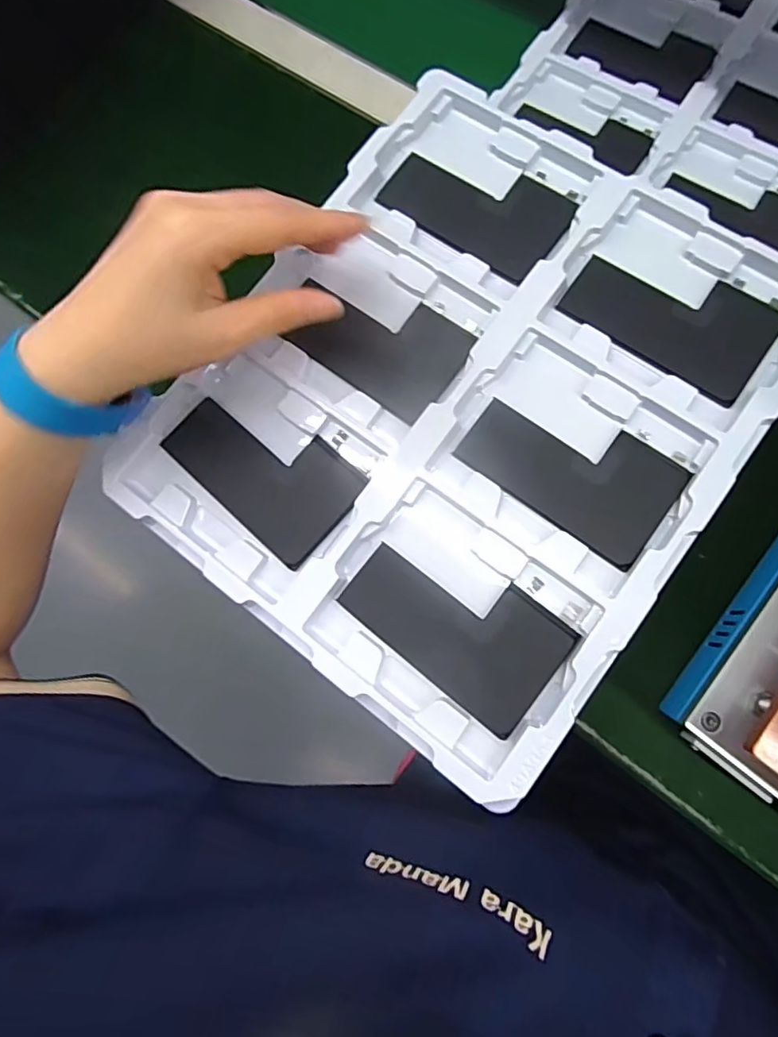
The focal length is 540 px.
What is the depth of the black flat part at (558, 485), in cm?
28.1
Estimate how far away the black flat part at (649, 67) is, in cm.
43.5
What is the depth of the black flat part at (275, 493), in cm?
29.6
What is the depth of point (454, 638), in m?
0.267
